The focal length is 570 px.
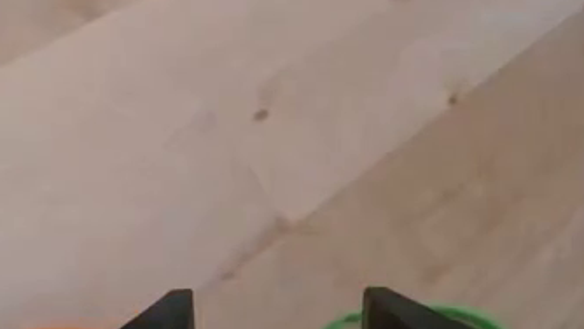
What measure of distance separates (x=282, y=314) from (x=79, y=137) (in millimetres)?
85

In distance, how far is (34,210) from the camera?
0.158 metres

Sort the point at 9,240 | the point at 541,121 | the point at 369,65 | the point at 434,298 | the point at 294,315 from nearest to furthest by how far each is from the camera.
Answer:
the point at 9,240 < the point at 294,315 < the point at 434,298 < the point at 369,65 < the point at 541,121

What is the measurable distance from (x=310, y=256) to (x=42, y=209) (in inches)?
3.44

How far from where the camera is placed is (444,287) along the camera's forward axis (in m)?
0.210

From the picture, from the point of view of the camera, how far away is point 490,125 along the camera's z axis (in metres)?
0.244

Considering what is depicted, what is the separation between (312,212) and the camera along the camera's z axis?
7.74 inches

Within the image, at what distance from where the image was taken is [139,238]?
0.553 feet

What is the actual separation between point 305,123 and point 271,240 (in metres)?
0.046

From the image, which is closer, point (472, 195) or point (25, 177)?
point (25, 177)

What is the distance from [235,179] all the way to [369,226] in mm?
52

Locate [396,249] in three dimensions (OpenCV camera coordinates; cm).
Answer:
(3.7, 3.1, 20.6)

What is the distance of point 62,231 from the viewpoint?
15.9 cm

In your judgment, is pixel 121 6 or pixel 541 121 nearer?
pixel 121 6

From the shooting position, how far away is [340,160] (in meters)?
0.208

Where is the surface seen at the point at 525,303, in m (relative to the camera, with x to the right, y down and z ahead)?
(0.088, 0.054, 0.223)

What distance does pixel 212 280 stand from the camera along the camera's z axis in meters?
0.174

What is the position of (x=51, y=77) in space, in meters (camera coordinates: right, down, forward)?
(-0.075, -0.027, 0.173)

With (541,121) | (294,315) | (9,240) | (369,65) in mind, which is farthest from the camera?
(541,121)

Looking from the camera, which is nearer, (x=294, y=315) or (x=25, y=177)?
(x=25, y=177)

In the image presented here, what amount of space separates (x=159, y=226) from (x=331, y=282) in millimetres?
61

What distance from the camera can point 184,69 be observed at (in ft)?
0.633

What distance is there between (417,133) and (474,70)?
0.147ft
